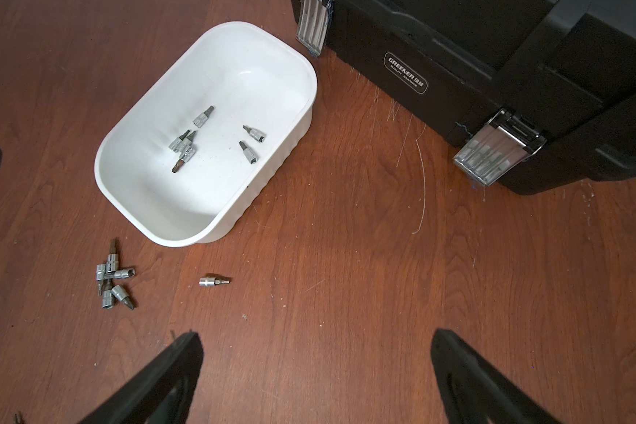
1. Suppose a robot must pull the big black toolbox at pixel (568,58), not push it, so it ends up further off-centre in the image. Which side of the big black toolbox at pixel (568,58) should the gripper hold, left or right?
right
2. In a right-to-left scan of the image, is the big black toolbox at pixel (568,58) met after or before the midpoint?
before
